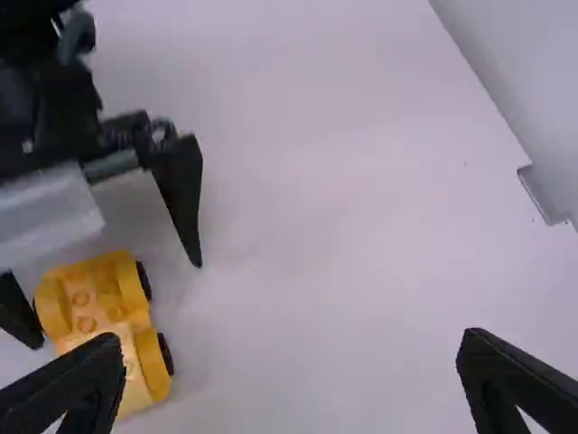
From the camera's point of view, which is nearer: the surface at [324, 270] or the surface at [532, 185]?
The surface at [324, 270]

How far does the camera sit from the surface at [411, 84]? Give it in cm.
~37.8 cm

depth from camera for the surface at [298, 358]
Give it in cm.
~24.7 cm

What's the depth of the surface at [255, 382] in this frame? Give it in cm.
~23.6 cm

